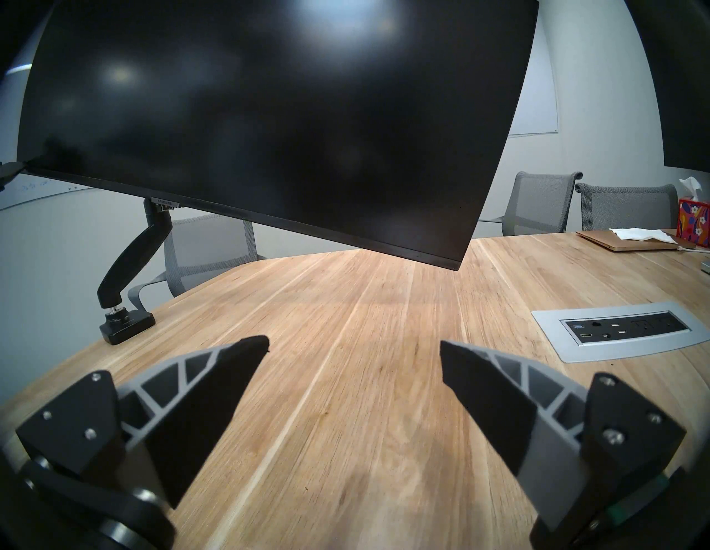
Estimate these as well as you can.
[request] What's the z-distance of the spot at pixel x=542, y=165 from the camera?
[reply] about 2060mm
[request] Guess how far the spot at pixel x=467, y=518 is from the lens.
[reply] about 140mm
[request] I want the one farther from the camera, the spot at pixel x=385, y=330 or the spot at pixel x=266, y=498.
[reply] the spot at pixel x=385, y=330
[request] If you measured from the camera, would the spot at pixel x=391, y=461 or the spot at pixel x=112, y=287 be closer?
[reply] the spot at pixel x=391, y=461
